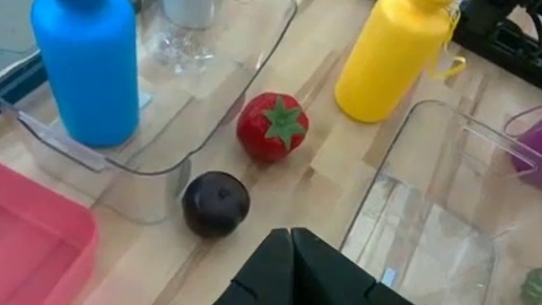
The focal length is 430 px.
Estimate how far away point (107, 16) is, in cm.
29.9
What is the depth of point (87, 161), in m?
0.304
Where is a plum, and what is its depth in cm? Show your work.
Pixel: (216, 204)
Opposite edges: (189, 229), (238, 180)
Size in the image = √((238 − 189)² + (229 − 180)²) = 69 px
Actual size ≈ 5.7 cm
Depth = focal length × actual size ÷ size in the image = 430 × 5.7 ÷ 69 = 35.5 cm
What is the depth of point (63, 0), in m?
0.277
